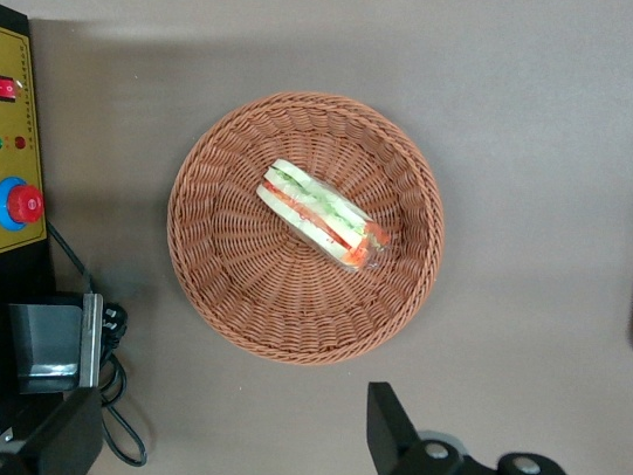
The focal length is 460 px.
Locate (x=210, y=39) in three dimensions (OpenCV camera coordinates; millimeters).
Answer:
(-120, -223, 502)

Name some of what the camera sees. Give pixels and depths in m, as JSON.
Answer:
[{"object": "red button", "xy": [18, 204], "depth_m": 0.468}, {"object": "sandwich", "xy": [325, 211], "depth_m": 0.426}, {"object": "round reddish-brown wicker basket", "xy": [227, 284], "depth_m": 0.539}]

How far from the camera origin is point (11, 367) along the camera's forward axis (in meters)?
0.495

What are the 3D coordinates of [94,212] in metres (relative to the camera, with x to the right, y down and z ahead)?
(-0.275, -0.031, 0.550)

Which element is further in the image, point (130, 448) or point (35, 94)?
point (130, 448)

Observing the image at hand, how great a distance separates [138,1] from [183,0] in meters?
0.051

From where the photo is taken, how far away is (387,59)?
0.495m

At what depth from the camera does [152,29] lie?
50.3 centimetres

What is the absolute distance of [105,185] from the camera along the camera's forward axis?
0.542m

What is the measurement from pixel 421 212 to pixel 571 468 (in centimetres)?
39.5

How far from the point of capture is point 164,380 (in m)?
0.591

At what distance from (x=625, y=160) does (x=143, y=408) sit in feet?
2.158

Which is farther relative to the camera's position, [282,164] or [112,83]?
[112,83]

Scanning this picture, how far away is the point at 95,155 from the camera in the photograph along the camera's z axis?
1.756ft

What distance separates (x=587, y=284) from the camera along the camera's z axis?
53.3 cm

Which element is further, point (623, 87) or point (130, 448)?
point (130, 448)

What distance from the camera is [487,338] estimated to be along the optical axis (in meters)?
0.553

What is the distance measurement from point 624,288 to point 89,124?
25.73 inches
